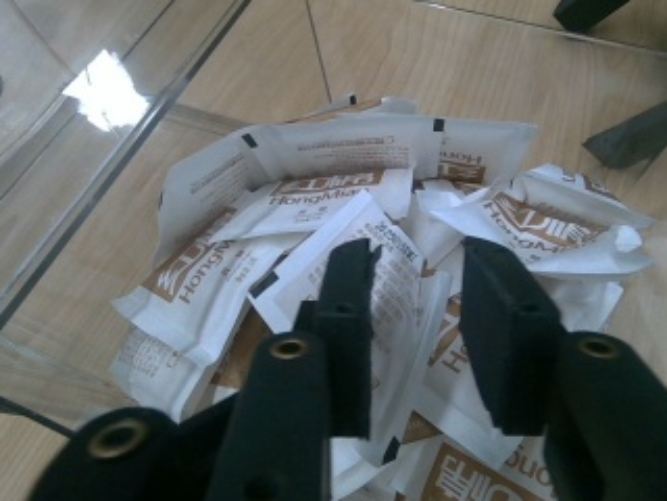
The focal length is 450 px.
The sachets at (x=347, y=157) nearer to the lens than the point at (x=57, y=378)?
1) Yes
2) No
1

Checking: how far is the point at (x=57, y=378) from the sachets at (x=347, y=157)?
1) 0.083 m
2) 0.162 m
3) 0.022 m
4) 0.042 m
2

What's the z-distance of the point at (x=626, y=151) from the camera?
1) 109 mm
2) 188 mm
2

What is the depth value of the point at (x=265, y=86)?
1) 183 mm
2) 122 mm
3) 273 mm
3

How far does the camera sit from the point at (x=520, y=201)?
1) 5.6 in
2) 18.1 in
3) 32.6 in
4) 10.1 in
1

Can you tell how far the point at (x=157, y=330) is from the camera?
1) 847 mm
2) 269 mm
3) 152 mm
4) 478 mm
3

